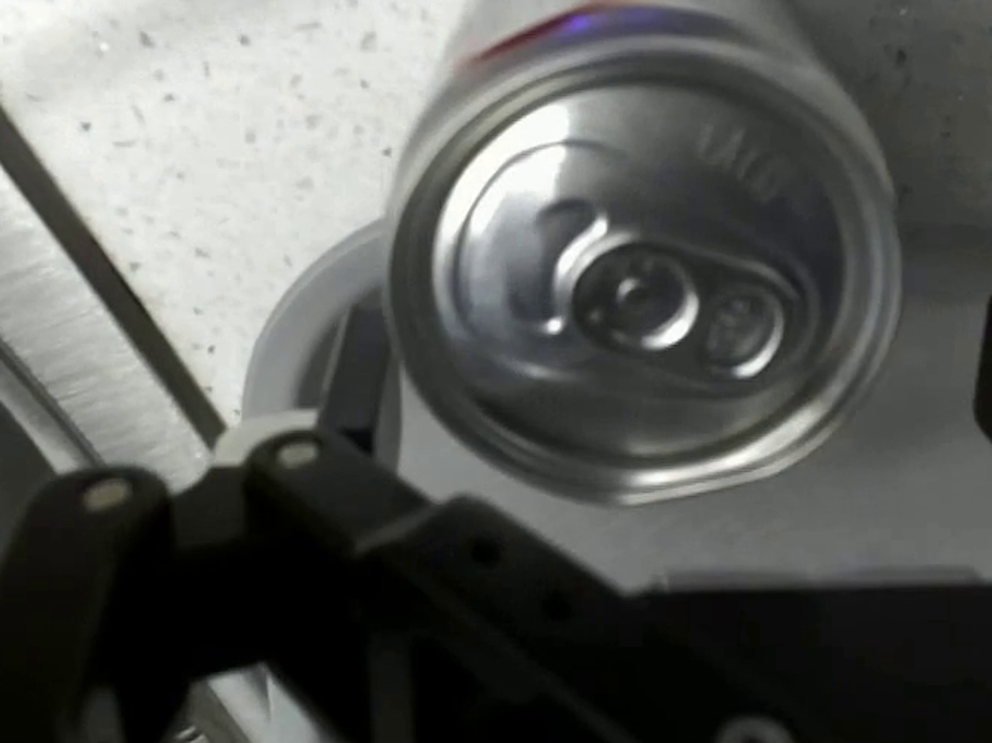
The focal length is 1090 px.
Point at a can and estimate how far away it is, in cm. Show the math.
Position in the image: (644, 227)
Edge pixels: (426, 107), (897, 313)
Size in pixels = √((897 - 426)² + (313 - 107)²) = 514 px
Physical size ≈ 5.7 cm
Distance = focal length × physical size / size in pixels = 1090 × 5.7 / 514 = 12.1 cm
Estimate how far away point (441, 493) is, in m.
0.254
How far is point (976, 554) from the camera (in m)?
0.251
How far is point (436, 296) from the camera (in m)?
0.123
